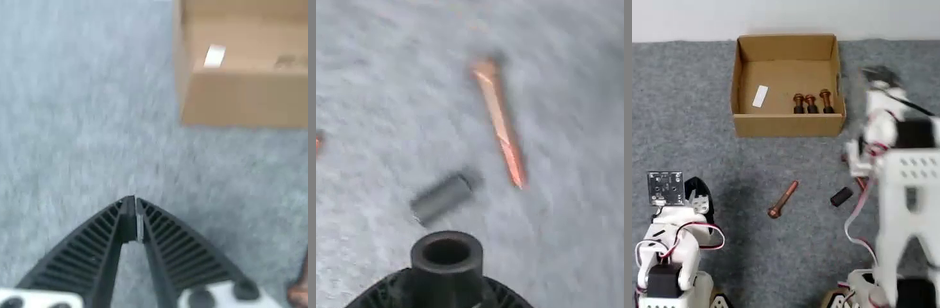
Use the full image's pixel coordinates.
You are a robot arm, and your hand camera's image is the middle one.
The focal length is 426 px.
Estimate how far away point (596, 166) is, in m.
0.250
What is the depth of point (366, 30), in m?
0.234
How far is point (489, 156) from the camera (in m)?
0.248
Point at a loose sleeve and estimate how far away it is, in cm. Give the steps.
Position in the image: (441, 197)
Opposite edges: (433, 185), (450, 210)
Apparent size = √((450 - 433)² + (210 - 185)²) = 30 px
Real size ≈ 1.7 cm
Distance from the camera = focal length · real size / apparent size = 426 · 1.7 / 30 = 24.1 cm
